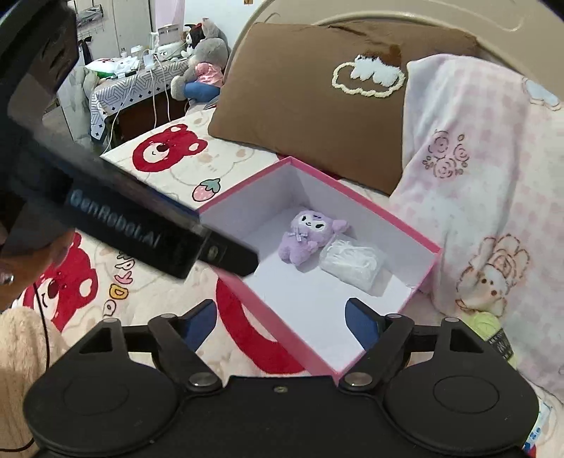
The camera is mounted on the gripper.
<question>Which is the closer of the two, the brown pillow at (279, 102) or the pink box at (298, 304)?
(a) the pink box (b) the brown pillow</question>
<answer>a</answer>
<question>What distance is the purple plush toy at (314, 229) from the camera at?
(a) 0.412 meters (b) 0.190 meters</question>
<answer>a</answer>
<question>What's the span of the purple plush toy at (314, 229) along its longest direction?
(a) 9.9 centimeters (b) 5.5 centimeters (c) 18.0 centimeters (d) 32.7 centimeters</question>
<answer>a</answer>
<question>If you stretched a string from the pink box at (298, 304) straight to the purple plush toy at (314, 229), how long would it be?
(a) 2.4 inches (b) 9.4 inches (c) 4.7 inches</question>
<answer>c</answer>
